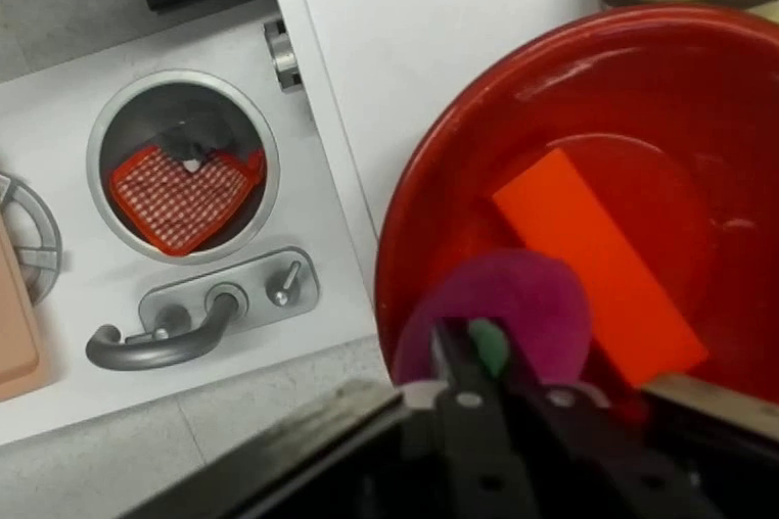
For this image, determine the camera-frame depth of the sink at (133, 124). It's 63.9 cm away.
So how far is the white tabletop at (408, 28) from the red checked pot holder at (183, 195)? Just about 42.8 cm.
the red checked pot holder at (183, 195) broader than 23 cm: No.
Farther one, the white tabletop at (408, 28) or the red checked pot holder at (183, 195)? The red checked pot holder is further away.
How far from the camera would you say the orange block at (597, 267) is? 24.6 cm.
